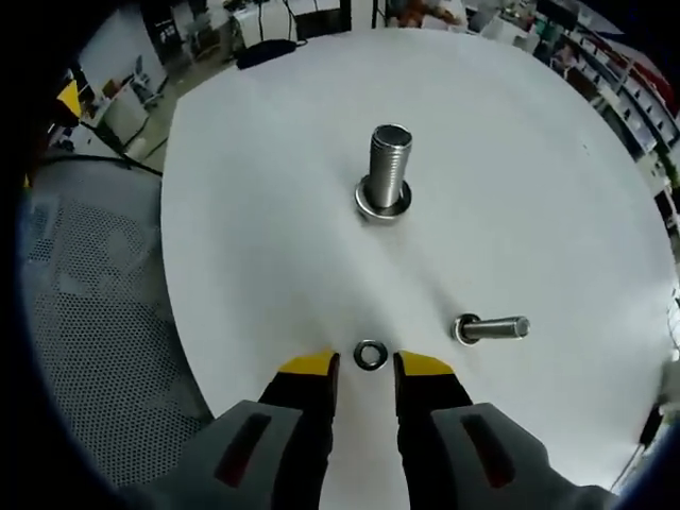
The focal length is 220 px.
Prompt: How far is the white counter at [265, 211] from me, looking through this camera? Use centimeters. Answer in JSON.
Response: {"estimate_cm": 16}

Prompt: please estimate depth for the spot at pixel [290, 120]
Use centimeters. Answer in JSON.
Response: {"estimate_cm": 19}

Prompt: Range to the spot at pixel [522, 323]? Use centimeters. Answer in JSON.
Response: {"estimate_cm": 7}

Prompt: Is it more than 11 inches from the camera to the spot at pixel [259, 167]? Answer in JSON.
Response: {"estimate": false}

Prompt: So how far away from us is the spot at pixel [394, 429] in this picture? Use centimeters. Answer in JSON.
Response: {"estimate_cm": 11}

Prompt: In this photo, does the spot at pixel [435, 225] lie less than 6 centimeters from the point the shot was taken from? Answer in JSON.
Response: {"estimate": false}

